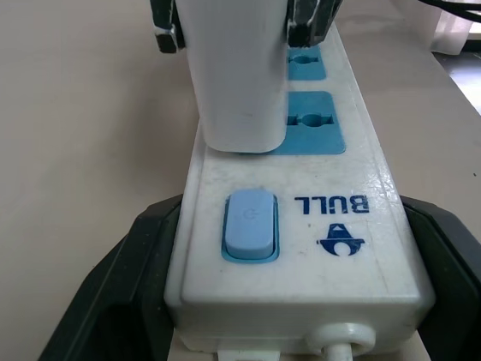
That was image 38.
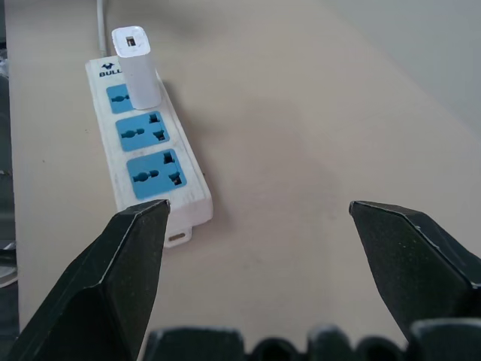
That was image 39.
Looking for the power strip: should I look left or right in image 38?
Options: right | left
right
